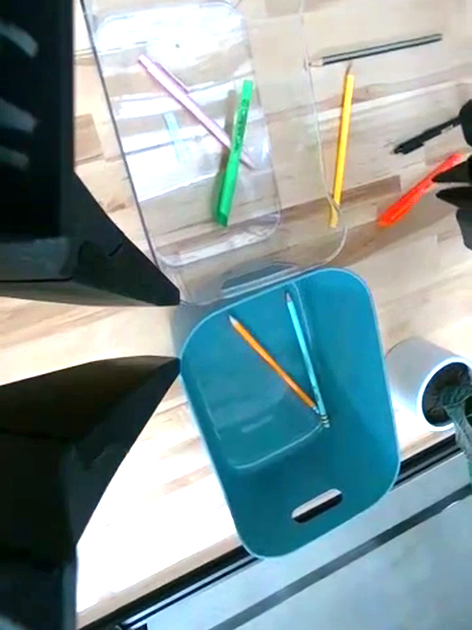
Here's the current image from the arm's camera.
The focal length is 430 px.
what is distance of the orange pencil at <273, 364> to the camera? 50.7 centimeters
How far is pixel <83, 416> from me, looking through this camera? 6.8 centimeters
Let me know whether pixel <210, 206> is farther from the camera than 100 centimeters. no
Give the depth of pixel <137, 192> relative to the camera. 40.5 centimeters
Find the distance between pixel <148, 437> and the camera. 48.4 centimeters
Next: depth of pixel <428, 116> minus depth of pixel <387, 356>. -7.8 centimeters
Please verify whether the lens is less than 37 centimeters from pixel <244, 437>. no
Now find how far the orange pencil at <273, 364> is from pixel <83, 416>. 44.6 centimeters
